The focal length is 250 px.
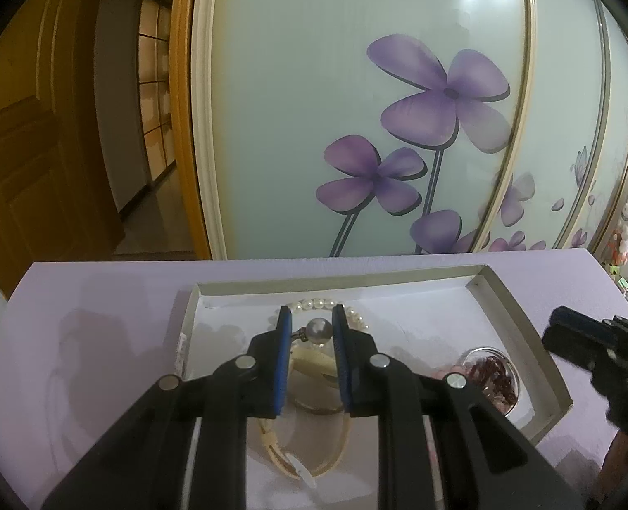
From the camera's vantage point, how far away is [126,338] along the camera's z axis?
0.17 meters

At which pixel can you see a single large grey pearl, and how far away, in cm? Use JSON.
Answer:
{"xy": [318, 329], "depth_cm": 11.6}

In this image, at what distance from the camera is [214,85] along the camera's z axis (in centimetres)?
38.8

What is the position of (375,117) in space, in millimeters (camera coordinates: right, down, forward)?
(133, -295, 475)

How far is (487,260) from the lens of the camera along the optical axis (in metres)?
0.29

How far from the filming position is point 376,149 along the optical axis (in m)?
0.53

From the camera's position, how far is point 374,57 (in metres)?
0.39

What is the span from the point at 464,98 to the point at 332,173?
38.9cm

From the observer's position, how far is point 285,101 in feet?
1.43

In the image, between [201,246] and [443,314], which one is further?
[201,246]

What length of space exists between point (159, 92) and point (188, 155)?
2.46 metres

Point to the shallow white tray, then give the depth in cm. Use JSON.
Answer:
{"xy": [516, 309], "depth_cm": 19.1}

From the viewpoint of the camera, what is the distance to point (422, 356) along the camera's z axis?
0.18 metres

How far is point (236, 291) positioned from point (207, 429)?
15.8 cm

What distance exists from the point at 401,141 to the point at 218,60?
0.43 m

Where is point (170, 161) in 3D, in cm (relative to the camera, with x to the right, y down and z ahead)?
(-168.5, -109.5, 250.0)

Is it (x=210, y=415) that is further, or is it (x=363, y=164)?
(x=363, y=164)

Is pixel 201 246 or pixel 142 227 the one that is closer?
pixel 201 246

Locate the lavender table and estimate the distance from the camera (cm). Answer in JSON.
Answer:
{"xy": [107, 296], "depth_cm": 19.5}

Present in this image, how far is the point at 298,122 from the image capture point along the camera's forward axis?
1.535 ft
